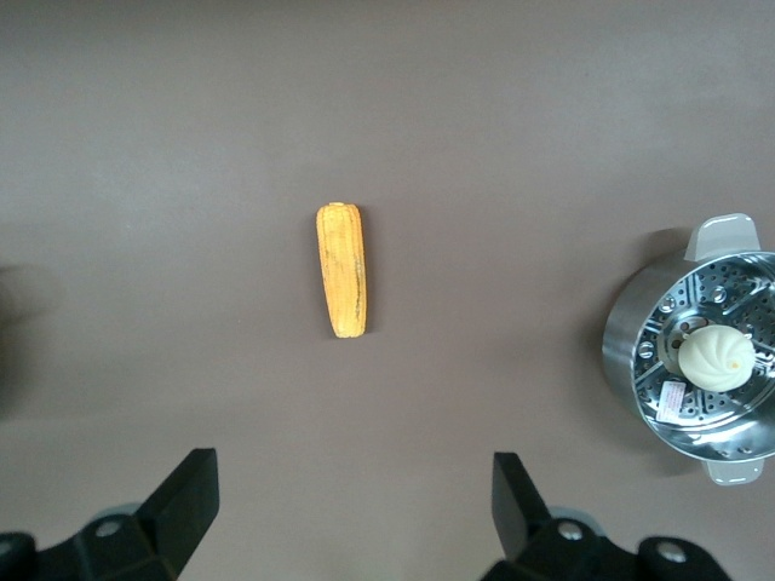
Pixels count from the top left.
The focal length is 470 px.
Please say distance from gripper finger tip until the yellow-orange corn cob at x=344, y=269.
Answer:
approx. 14.7 in
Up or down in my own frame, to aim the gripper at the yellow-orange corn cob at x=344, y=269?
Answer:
up
